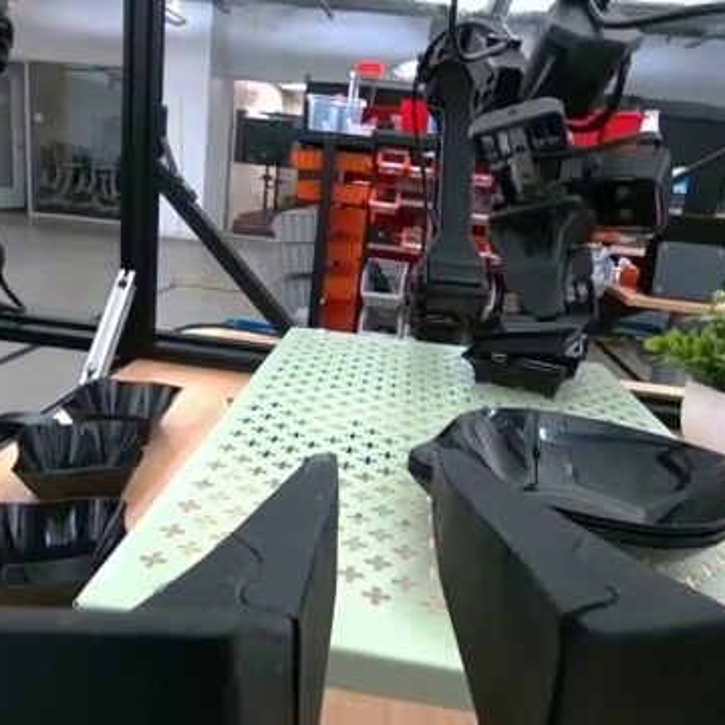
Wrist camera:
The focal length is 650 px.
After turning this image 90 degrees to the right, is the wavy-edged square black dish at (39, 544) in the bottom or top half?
top
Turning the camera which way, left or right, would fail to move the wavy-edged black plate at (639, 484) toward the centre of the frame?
left
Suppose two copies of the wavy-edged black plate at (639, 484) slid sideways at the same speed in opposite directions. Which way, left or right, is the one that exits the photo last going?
left
